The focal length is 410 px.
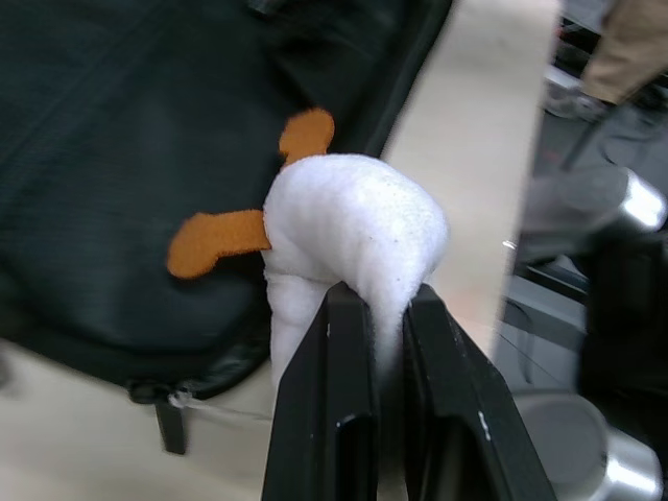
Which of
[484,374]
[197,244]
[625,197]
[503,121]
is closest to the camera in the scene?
[484,374]

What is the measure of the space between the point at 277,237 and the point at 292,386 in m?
0.048

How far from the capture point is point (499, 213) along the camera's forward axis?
225 mm

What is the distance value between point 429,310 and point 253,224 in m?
0.064

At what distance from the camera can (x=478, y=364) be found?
6.6 cm

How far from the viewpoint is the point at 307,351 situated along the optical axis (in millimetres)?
68

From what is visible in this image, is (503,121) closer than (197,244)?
No

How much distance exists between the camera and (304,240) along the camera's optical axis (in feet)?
0.316

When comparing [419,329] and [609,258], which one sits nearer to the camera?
[419,329]

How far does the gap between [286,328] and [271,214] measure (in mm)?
29

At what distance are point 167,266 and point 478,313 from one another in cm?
14.7

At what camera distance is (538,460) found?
56mm

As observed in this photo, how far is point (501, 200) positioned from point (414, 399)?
0.189 m

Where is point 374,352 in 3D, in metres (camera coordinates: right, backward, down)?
(0.007, -0.072, 0.018)

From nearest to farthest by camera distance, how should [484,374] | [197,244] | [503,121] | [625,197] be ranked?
[484,374] → [197,244] → [503,121] → [625,197]

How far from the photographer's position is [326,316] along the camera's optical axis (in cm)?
7.1

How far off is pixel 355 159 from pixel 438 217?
0.080 ft

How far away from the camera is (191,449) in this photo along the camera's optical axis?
5.09 inches

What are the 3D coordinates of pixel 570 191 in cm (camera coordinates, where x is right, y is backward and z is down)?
(23.6, -40.8, -5.8)

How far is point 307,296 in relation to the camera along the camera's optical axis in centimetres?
10.0

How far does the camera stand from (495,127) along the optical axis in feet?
0.786

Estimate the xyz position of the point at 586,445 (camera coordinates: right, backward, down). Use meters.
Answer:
(0.176, -0.283, 0.136)

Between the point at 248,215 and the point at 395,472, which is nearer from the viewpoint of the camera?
the point at 395,472
